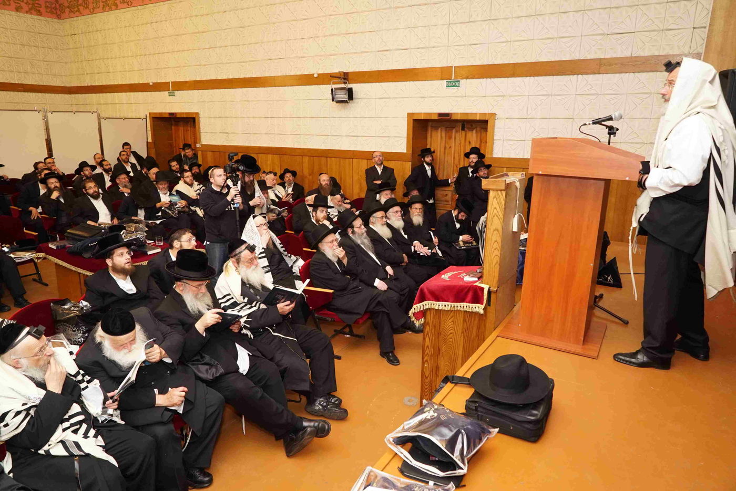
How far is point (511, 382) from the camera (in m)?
2.366
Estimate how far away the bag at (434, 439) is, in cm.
221.2
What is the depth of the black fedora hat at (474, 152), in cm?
662.0
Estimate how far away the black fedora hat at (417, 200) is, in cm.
665.0
